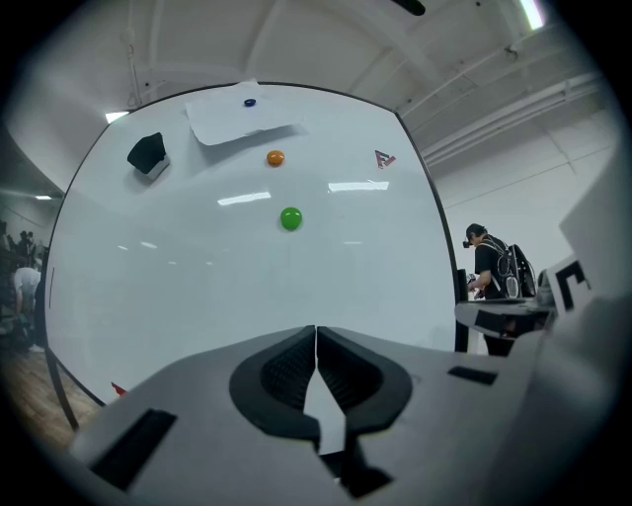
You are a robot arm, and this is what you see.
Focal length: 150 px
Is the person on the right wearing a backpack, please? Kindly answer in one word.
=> Yes
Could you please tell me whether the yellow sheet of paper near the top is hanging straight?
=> The paper is white, not yellow.
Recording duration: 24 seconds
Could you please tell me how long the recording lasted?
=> 24 seconds
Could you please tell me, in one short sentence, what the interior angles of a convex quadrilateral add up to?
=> They add up to 360 degrees.
the point at 441,181 further than 370 centimetres from cam
Reply YES or NO.
=> NO
What's the camera's distance to the point at 298,290? I need it in centimetres. Leave out the unit.
=> 18.7
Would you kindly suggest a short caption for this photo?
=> Gripper facing a whiteboard with colourful magnets
Length of the straight line joining the point at 358,157 and the point at 451,305? I need it in centimetres. Leave out the unit.
=> 36.2
Compute the depth of the green magnet at 290,219 in camera coordinates. I need it in centimetres. Leave out the unit.
=> 19.9
